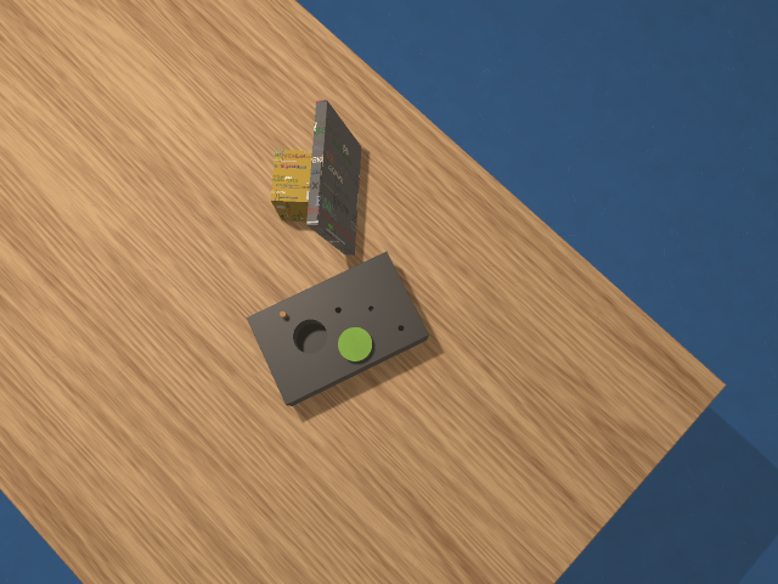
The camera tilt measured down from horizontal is 79°.
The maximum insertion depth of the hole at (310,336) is 4 cm.
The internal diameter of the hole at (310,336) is 5 cm.
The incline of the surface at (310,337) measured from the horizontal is 0°.
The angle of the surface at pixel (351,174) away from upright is 15°.
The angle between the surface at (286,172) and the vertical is 90°.
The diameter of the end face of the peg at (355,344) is 5 cm.
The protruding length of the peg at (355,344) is 1 cm.
